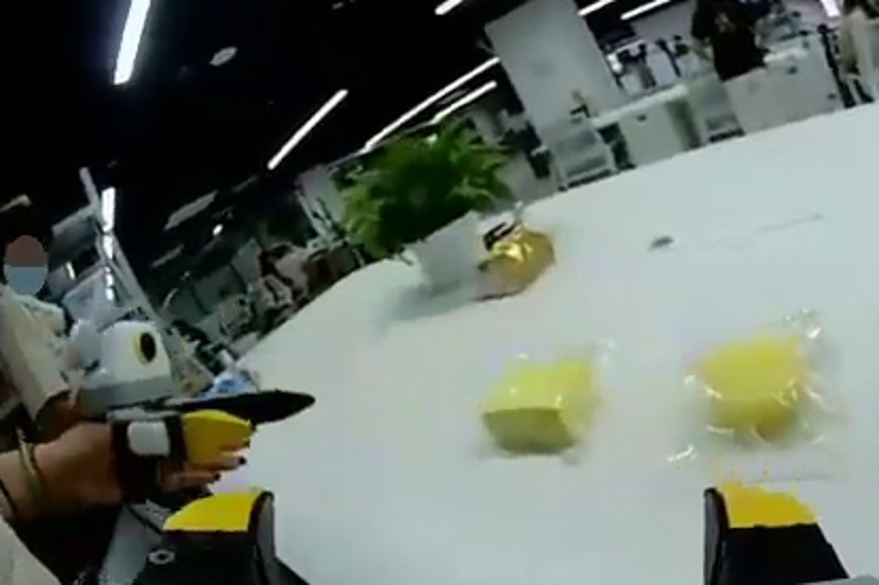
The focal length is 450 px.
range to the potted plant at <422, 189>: 0.846 metres
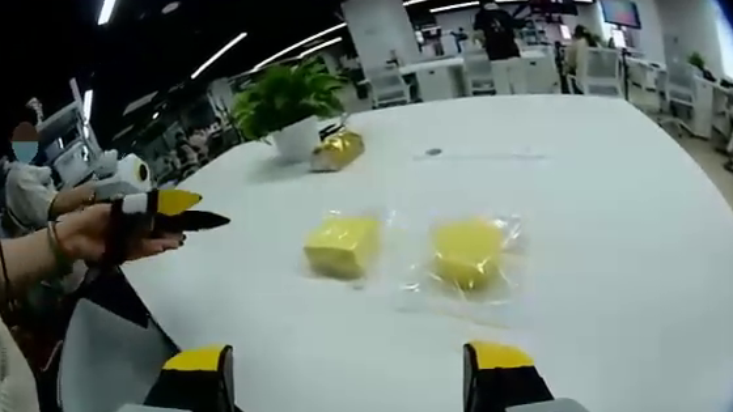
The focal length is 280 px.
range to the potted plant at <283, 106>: 0.728 metres
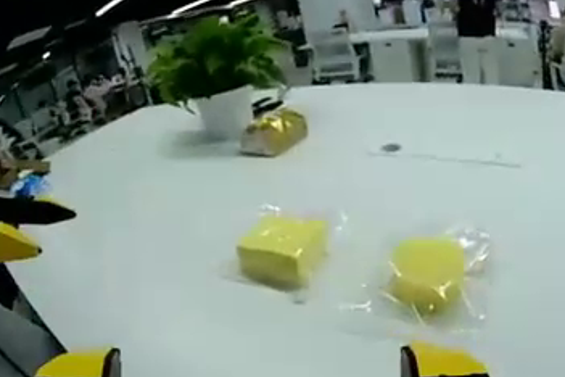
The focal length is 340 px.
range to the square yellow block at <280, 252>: 0.359 metres
